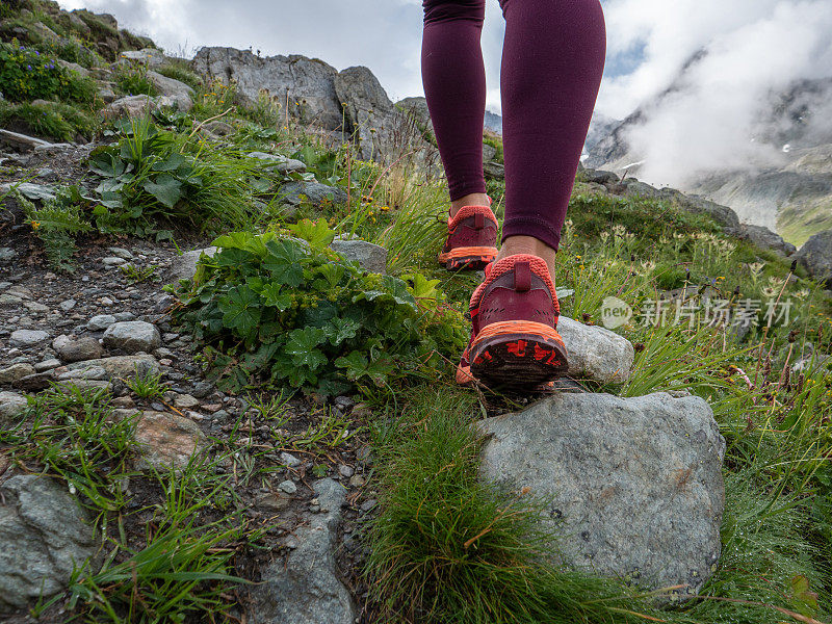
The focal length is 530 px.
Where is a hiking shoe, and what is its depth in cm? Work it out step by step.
Pixel: (514, 328)
Opposite edges: (507, 388), (523, 254)
Size in the image = sqrt((523 - 507)**2 + (388 - 254)**2) = 135 px
Actual size ~ 13.0 cm
Distance = focal length * actual size / size in the image = 530 * 13.0 / 135 = 51.0 cm
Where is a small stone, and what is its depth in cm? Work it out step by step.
Pixel: (167, 440)
Opposite edges: (135, 435), (204, 444)
Size in the image = sqrt((204 - 135)**2 + (444 - 435)**2) = 70 px
Actual size ~ 6.2 cm
Distance = focal length * actual size / size in the image = 530 * 6.2 / 70 = 46.9 cm
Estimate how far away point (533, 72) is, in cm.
50.3
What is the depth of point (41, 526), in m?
0.363
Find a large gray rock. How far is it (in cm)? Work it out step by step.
Pixel: (619, 483)
Opposite edges: (484, 420), (719, 533)
Size in the image = sqrt((719 - 484)**2 + (533 - 420)**2) = 261 px
Actual size ~ 24.9 cm
Distance = focal length * actual size / size in the image = 530 * 24.9 / 261 = 50.6 cm
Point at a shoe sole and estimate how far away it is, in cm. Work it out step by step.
Pixel: (518, 355)
Opposite edges: (470, 355), (566, 354)
Size in the image = sqrt((566 - 470)**2 + (355 - 354)**2) = 96 px
Actual size ~ 8.8 cm
Distance = focal length * actual size / size in the image = 530 * 8.8 / 96 = 48.6 cm
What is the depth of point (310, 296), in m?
0.629
